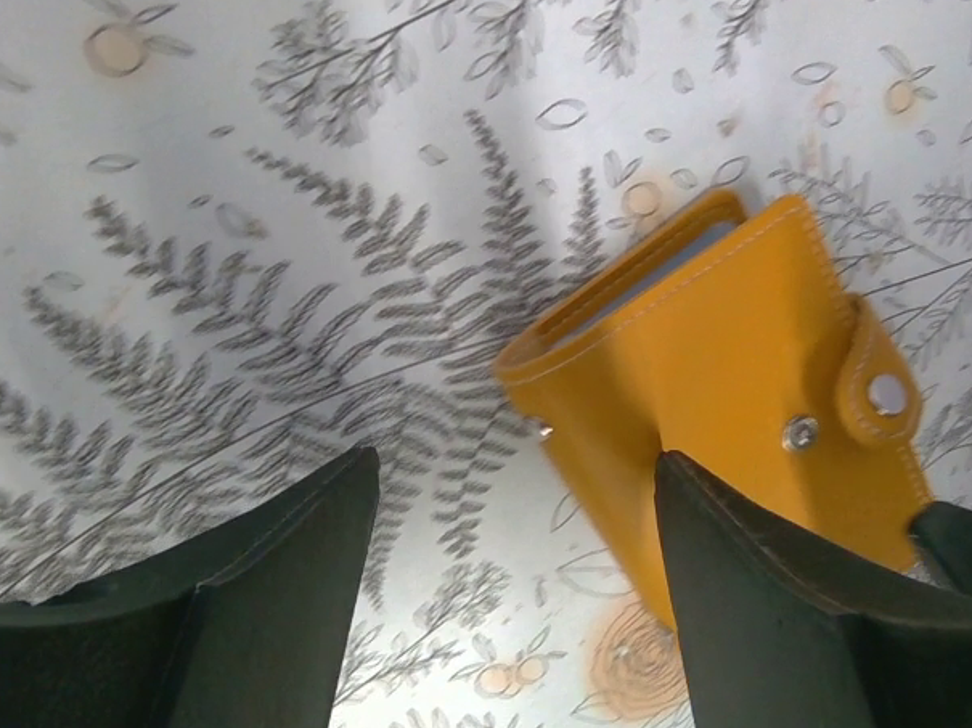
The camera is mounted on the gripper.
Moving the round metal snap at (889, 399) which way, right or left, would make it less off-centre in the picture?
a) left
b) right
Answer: a
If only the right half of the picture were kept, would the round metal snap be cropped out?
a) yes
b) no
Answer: b
